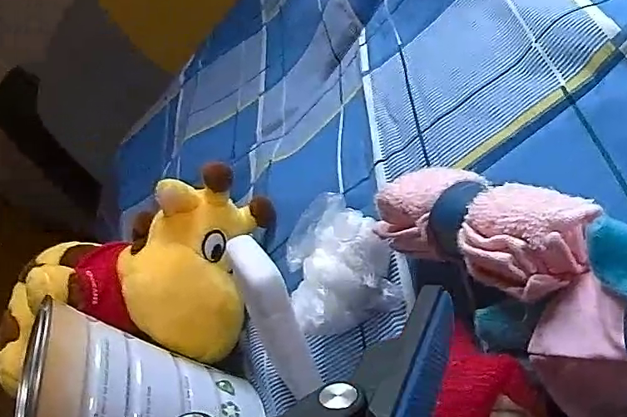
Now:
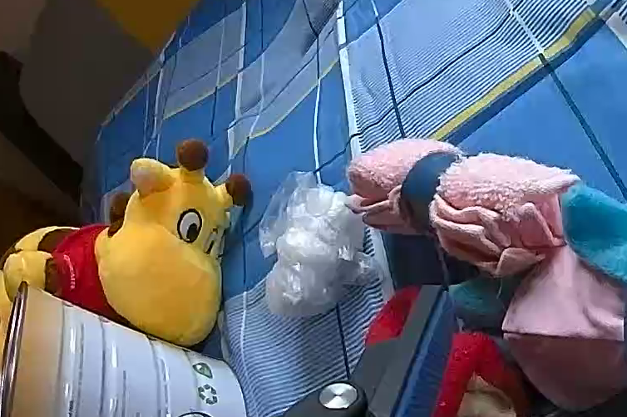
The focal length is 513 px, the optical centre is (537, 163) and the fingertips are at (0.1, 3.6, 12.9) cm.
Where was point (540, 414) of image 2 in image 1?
out of view
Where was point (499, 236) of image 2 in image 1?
[526, 263]
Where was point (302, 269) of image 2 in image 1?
[326, 293]
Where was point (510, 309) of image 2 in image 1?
[535, 333]
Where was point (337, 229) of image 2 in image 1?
[363, 256]
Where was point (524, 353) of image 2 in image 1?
[548, 374]
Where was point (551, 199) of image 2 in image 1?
[575, 228]
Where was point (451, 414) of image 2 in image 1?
out of view
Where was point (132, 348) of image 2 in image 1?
[156, 364]
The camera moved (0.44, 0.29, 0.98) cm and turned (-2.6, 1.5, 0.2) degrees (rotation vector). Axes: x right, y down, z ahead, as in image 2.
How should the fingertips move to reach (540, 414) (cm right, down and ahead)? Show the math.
Same point in image 1: out of view, so can't triangulate
Depth by eye ~ 17.9 cm
Right of the camera ~ 0.1 cm
Down from the camera ~ 9.6 cm
From the fingertips = (right, down, depth) - fingertips = (0.1, 9.6, 17.9) - (0.1, 3.6, 12.9) = (0.0, 6.0, 5.0) cm
Between the fingers? no
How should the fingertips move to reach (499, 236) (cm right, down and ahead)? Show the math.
Same point in image 1: (526, 263)
Lens distortion: small
Corrected for the turn = (526, 263) rotated by (2.6, -1.5, -0.2) degrees = (513, 239)
Parallax in x = 513 - 499 = 14 px
Pixels from centre = 513 - 537 = -24 px
Depth = (focal length * move right - pixels from centre * move ahead) / parallax = (513 * 0.44 - (-24) * 0.98) / 14 = (225.72 - (-23.52)) / 14 = 249.24 / 14 = 17.8 cm
Right of the camera = (x - centre x) * depth / focal length = (499 - 537) * 17.8 / 513 = -1.3 cm
Down from the camera = (y - centre y) * depth / focal length = (236 - 163) * 17.8 / 513 = 2.5 cm
From the fingertips = (right, down, depth) - fingertips = (-1.3, 2.5, 17.8) - (0.1, 3.6, 12.9) = (-1.4, -1.1, 4.9) cm
Between the fingers? no
